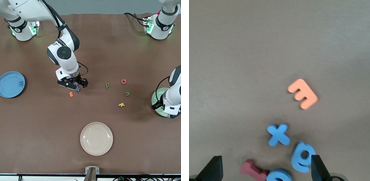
gripper translation to the blue plus at <278, 134>: 1.3 centimeters right; 1.7 centimeters up; 2.7 centimeters forward
